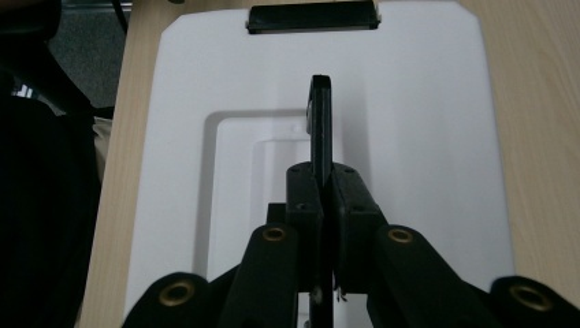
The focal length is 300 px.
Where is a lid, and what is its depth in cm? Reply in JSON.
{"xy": [426, 137], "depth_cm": 13.3}
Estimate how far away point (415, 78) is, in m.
0.14
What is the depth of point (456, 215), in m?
0.12
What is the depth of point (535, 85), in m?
0.32
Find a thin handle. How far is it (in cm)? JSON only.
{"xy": [322, 123], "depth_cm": 9.6}
